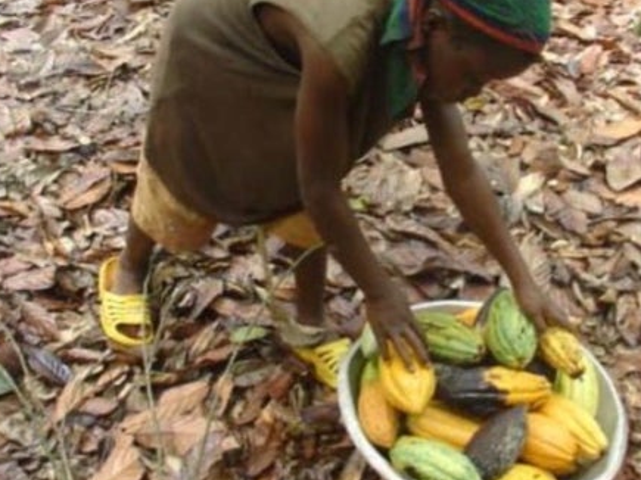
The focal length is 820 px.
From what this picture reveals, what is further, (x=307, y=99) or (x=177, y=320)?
(x=177, y=320)

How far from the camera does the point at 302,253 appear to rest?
2.42 meters

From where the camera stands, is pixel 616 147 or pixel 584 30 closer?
pixel 616 147

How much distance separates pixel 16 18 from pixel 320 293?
2.55 m

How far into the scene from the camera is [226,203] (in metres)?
2.14

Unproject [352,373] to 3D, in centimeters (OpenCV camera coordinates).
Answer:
(8, 34, 210)

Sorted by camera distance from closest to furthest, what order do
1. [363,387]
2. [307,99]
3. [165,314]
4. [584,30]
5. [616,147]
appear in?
[307,99] < [363,387] < [165,314] < [616,147] < [584,30]

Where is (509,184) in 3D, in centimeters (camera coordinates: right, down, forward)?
(71, -21, 302)

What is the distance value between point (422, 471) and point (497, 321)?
43cm

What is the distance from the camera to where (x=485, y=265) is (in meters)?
2.70

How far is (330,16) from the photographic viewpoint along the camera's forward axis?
1.60m

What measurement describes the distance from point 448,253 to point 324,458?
889mm

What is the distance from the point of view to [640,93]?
140 inches

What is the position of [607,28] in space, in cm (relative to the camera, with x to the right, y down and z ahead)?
(149, -109, 410)

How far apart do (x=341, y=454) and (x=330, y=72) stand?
1058 mm

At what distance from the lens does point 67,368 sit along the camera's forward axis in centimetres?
241

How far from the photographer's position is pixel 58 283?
2.68m

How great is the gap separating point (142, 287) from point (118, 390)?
1.05 ft

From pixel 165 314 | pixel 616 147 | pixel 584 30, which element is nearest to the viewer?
pixel 165 314

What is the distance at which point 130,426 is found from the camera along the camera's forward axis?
227 centimetres

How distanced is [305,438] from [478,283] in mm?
817

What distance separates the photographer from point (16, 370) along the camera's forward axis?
2.41 m

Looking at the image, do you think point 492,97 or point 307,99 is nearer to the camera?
point 307,99
